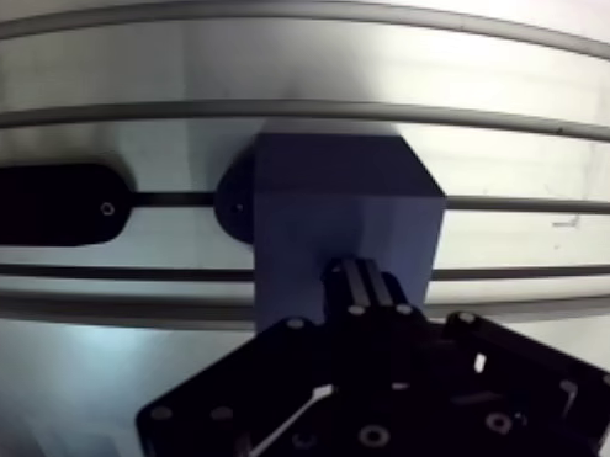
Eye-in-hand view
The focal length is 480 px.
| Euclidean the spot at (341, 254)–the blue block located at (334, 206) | 0.021 metres |
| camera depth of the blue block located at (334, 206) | 0.177 metres |
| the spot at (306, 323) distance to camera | 0.131 metres |
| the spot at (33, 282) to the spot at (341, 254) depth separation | 0.081 metres |
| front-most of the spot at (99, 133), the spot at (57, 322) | The spot at (99, 133) |
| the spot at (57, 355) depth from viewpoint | 0.284 metres |
